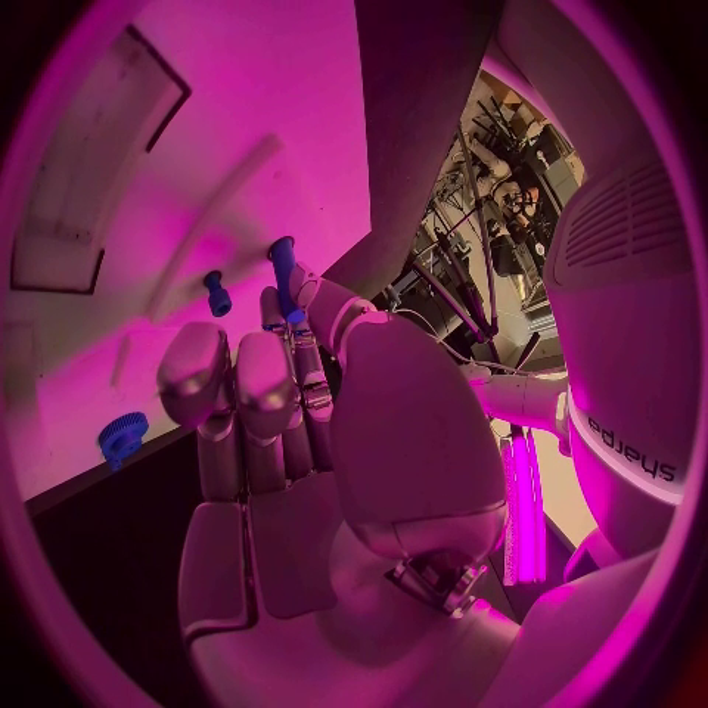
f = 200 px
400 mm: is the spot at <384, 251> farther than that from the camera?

No.

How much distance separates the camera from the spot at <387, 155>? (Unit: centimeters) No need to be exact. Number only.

13

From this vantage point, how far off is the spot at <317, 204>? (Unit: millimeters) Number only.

126

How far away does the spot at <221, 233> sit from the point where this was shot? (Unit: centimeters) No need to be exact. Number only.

9

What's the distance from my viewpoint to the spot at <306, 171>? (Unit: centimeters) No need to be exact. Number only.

10

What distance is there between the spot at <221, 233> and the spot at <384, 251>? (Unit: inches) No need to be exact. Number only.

11

